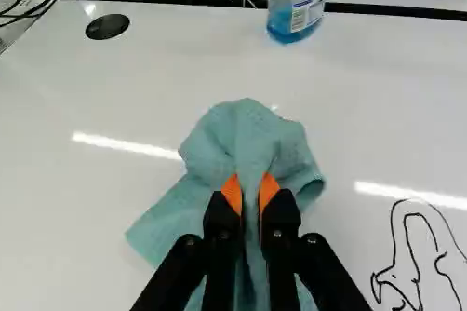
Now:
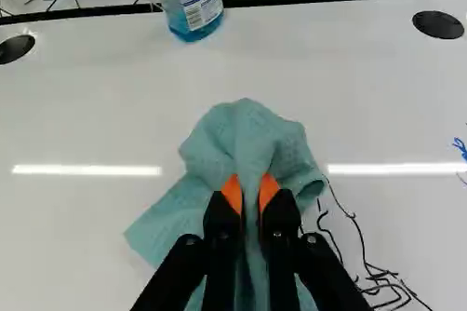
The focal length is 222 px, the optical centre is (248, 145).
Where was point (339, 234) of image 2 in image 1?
[459, 282]
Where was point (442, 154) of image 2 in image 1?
out of view
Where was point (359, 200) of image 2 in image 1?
out of view
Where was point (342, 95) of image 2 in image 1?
[457, 125]
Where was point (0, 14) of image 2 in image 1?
out of view
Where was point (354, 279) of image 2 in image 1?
out of view
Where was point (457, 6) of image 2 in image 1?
out of view
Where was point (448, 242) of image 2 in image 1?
out of view
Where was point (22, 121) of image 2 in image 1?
[120, 100]
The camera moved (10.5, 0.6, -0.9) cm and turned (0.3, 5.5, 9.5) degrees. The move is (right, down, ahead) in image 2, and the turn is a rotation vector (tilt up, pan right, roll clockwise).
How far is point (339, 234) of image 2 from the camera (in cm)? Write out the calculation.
Same point in image 1: (459, 282)
Lens distortion: too large to triangulate
Depth ≈ 23.4 cm
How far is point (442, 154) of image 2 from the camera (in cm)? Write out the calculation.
Same point in image 1: out of view, so can't triangulate
Depth ≈ 27.6 cm
